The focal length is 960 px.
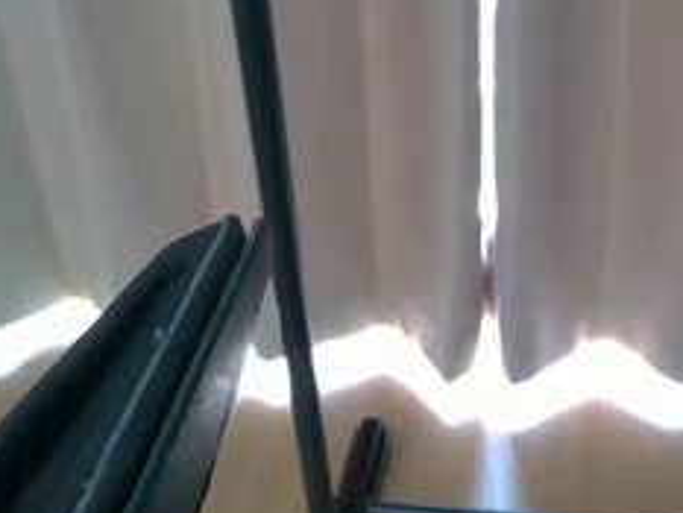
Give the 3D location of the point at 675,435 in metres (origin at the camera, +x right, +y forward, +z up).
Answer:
(0.364, 0.999, -0.196)

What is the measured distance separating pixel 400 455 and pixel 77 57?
513 mm

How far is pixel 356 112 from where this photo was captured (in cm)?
97.1

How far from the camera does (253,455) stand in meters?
1.070

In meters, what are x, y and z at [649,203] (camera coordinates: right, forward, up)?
(0.305, 0.920, 0.054)

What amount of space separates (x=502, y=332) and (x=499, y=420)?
100 millimetres

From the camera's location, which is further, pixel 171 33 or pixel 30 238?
pixel 30 238

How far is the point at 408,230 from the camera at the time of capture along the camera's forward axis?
1.030 m

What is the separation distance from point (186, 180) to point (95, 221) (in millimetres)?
136

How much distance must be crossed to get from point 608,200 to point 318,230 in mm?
308

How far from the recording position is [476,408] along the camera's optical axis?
106.8 cm

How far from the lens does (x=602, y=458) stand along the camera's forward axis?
0.988 m

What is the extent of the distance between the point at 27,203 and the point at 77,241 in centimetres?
6.6

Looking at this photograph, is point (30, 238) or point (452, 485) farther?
point (30, 238)

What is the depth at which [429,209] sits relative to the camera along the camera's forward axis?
0.994 m

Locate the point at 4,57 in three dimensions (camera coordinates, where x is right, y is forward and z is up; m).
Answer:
(-0.331, 1.051, 0.201)

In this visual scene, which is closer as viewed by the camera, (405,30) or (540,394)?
(405,30)

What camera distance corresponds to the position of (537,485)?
0.972 metres

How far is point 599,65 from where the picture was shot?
85.5 centimetres

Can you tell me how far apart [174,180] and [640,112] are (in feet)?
1.632

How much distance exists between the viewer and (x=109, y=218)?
1121mm
